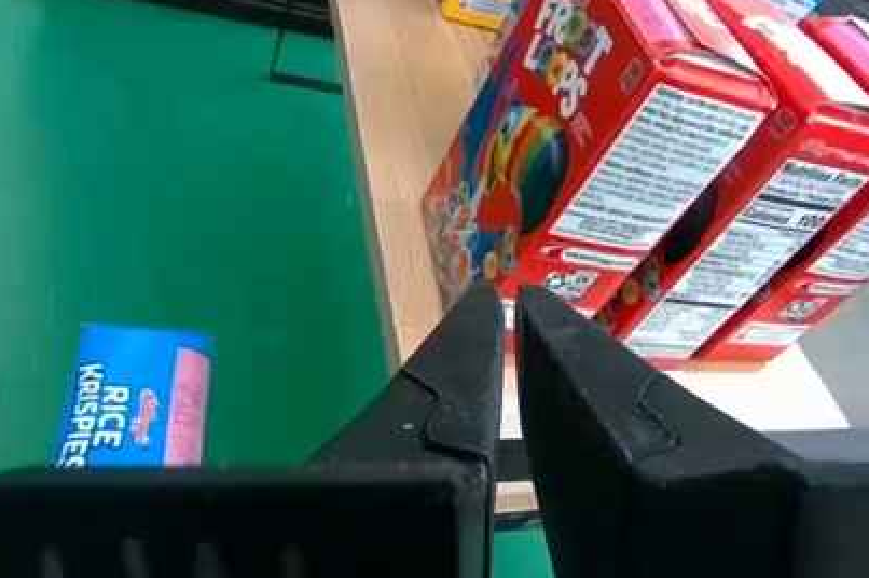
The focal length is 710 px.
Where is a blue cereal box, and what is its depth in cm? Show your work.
Location: (141, 382)
Edge pixels: (69, 394), (206, 407)
Size in the image = √((206 - 69)² + (407 - 394)²) = 138 px
Physical size ≈ 3.9 cm
Depth = focal length × physical size / size in the image = 710 × 3.9 / 138 = 20.1 cm
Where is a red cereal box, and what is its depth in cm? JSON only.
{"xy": [826, 143], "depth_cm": 19.2}
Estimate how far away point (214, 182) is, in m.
0.450
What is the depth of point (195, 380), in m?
0.219
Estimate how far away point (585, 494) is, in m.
0.070
